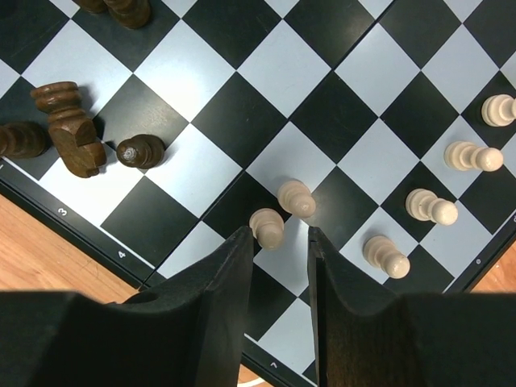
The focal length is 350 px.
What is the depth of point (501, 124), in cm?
17.5
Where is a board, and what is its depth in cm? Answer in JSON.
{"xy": [323, 93], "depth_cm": 16.5}
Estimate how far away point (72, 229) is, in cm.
15.6
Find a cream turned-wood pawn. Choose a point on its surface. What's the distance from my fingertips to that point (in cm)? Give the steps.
Where the fingertips would meet: pixel (279, 237), depth ≈ 14.9 cm
Cream turned-wood pawn: pixel (383, 255), depth ≈ 16.3 cm
Forward = object depth − fingertip depth = 16.3 − 14.9 = 1.4 cm
Right of the fingertips ≈ 4.8 cm
Down from the fingertips ≈ 1.1 cm
Total distance = √(forward² + right² + down²) = √(1.4² + 4.8² + 1.1²) = 5.1 cm
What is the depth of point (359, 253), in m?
0.180
